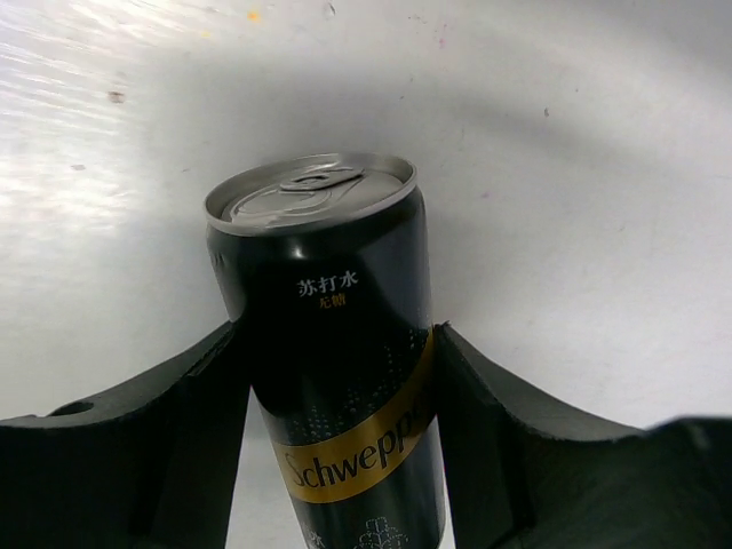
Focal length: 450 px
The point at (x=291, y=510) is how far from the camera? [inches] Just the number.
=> 8
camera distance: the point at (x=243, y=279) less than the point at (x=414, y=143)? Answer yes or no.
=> Yes
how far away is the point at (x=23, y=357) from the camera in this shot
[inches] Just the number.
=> 6
